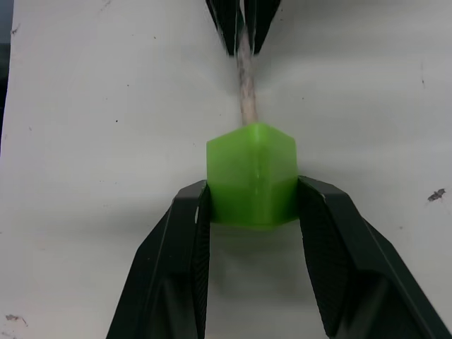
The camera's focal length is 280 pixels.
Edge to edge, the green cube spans 3 centimetres.
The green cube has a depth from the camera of 8 centimetres.
